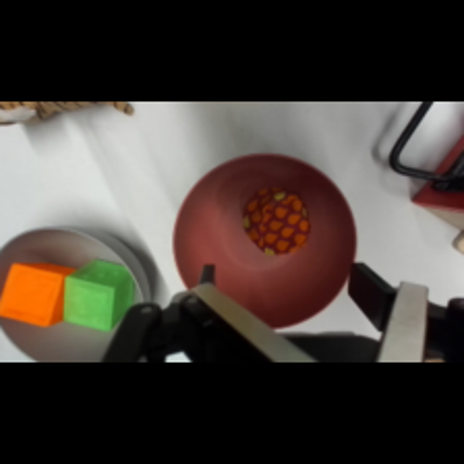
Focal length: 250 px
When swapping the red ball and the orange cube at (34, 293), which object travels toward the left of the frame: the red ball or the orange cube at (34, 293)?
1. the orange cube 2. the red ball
2
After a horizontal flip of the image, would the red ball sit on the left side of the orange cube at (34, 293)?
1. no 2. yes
2
